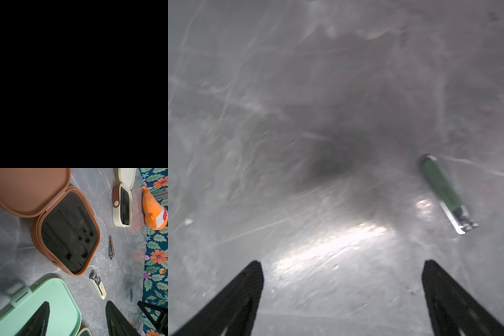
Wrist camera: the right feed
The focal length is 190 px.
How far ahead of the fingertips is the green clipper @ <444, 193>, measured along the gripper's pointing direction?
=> 5.4 cm
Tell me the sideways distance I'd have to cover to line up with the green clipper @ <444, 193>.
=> Right: 8.2 cm
